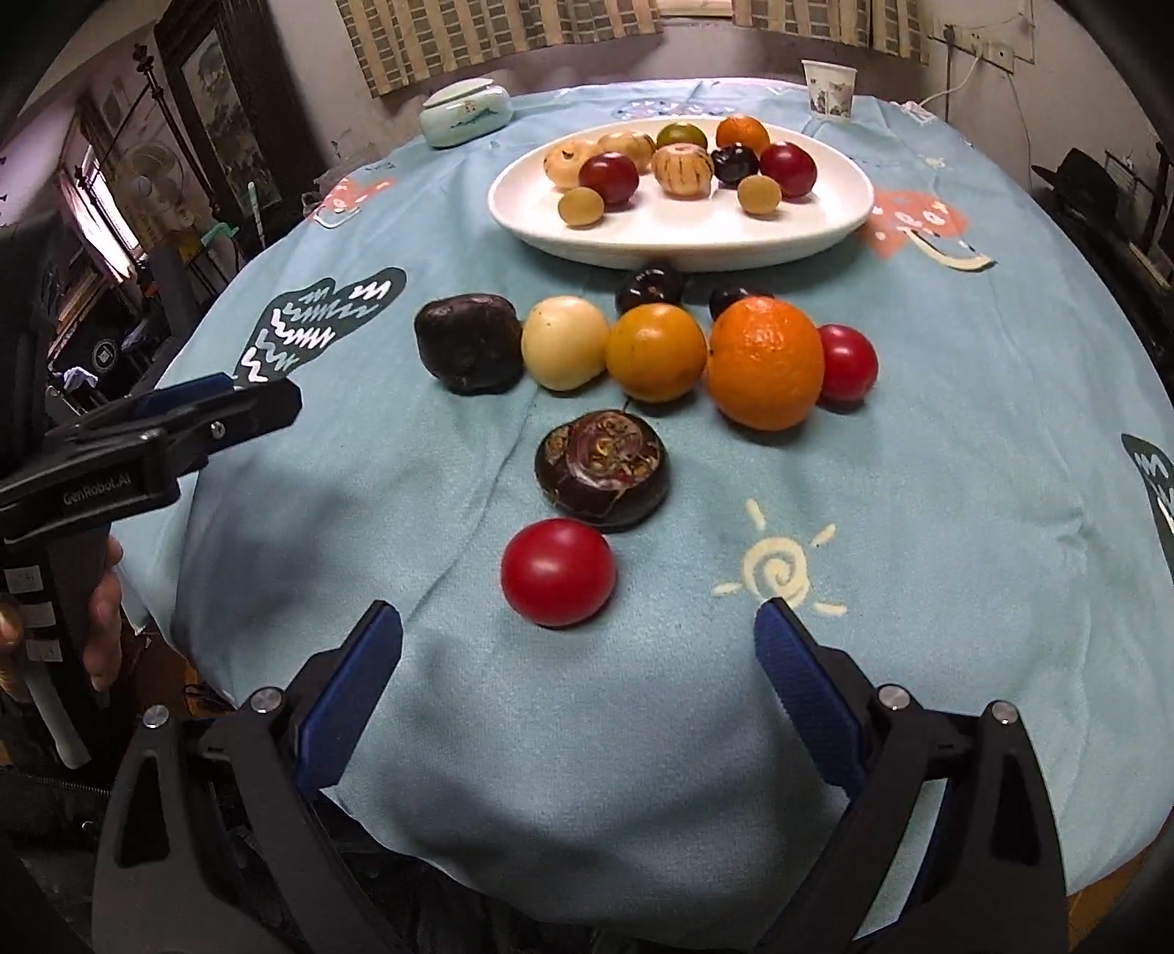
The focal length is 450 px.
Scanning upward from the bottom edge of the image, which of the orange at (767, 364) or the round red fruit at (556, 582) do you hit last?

the orange

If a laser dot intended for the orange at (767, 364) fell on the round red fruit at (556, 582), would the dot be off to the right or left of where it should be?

left

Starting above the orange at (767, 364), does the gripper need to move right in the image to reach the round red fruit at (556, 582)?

no

